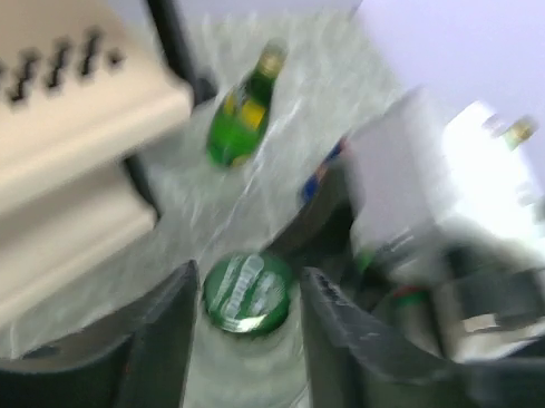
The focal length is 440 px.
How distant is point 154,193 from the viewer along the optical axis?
0.538 metres

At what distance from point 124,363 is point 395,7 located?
0.910m

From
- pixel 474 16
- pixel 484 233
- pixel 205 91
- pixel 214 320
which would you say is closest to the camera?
pixel 484 233

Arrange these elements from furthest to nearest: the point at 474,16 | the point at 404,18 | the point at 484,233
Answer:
the point at 404,18 > the point at 474,16 > the point at 484,233

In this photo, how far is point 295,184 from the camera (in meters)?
0.630

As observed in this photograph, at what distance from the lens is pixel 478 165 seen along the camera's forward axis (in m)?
0.095

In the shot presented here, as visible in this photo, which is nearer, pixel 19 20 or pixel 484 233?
pixel 484 233

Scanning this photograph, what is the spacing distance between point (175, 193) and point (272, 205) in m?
0.131

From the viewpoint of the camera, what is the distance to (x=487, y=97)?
74.9cm

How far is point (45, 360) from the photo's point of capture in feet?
0.219

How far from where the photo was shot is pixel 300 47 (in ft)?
2.573

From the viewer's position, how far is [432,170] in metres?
0.098

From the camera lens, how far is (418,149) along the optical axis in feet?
0.338

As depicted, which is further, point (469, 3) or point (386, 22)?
point (386, 22)

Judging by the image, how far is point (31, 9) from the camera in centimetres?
31.5

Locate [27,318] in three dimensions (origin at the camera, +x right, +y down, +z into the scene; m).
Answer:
(-0.242, 0.113, 0.420)

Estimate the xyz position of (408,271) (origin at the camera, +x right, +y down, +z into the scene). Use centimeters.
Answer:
(3.3, 1.6, 10.5)

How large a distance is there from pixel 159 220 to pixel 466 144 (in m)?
0.463

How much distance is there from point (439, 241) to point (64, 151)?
0.244 m

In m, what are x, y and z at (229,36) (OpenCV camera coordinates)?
(-0.072, -0.276, 0.729)

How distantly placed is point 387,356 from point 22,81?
0.981 feet

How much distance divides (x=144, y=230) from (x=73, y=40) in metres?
0.233

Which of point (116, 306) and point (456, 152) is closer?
point (456, 152)
